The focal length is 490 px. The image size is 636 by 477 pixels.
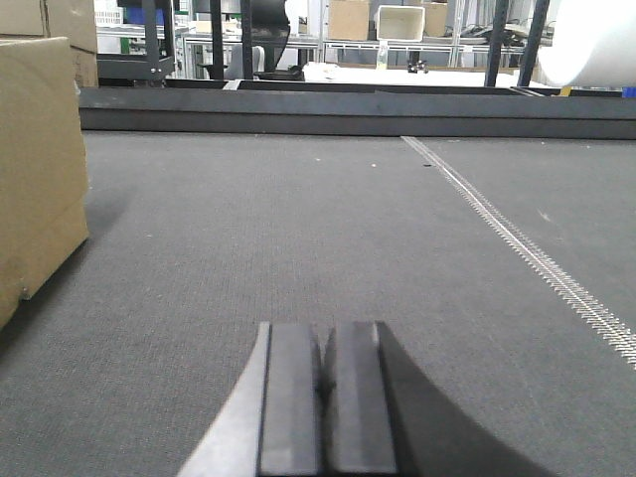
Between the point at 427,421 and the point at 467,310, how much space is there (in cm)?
35.5

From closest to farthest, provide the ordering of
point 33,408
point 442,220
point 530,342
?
point 33,408, point 530,342, point 442,220

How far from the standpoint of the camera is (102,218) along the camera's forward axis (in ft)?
1.852

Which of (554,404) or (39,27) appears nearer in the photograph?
(554,404)

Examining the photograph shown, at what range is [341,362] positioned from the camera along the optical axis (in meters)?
0.093

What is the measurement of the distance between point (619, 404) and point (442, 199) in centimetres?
37.3

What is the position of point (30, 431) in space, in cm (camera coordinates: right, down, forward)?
(-16.4, 12.0, 28.2)

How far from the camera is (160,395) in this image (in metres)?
0.311

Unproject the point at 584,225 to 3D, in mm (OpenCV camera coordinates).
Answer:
(319, 4, 591)

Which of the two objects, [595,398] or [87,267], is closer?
[595,398]

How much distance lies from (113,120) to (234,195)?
0.406m

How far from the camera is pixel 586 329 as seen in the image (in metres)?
0.393

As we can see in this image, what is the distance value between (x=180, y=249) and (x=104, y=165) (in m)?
0.324

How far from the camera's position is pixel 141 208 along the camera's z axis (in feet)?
1.945

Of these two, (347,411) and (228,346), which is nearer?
(347,411)

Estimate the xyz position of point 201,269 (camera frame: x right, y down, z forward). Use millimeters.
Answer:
(-109, 45, 460)

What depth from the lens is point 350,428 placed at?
76 mm

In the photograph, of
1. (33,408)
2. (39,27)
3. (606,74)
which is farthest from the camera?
(606,74)

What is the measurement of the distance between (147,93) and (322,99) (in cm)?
32.0

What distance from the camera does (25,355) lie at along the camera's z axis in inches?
13.47

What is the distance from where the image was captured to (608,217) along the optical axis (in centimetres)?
61.6

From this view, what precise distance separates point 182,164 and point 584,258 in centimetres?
55.7

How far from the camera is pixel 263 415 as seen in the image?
0.264 feet
